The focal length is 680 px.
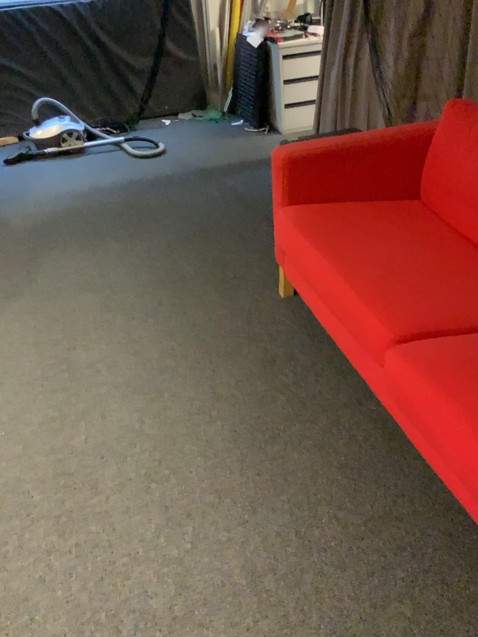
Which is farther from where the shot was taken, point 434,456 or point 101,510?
point 101,510

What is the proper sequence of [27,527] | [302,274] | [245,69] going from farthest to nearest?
[245,69]
[302,274]
[27,527]

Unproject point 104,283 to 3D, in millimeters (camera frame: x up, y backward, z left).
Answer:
(153, -3025, 592)

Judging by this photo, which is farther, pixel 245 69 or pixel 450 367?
pixel 245 69

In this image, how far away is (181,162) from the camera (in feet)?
14.3

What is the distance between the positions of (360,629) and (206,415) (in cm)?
85

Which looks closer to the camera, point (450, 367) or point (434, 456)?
point (434, 456)

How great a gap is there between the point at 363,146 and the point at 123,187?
189 centimetres

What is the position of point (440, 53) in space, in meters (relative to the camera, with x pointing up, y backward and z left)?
(1.23, -3.07, -0.93)

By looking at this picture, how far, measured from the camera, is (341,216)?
2431mm

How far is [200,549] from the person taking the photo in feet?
5.85

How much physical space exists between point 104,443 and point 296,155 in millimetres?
1203

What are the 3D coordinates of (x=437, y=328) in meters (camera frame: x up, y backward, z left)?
(-0.03, -1.86, -0.54)

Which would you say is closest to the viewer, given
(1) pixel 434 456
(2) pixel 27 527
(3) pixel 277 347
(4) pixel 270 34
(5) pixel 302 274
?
(1) pixel 434 456

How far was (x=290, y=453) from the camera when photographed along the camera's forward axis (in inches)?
80.9

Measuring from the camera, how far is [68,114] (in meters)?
4.87

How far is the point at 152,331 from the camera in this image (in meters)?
2.67

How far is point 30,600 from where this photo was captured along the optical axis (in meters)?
1.70

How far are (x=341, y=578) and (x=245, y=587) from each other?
232 mm

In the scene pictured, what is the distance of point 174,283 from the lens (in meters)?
2.99

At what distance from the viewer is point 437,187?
2.51m

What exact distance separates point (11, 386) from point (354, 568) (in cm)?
135

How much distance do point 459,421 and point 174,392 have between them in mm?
1081
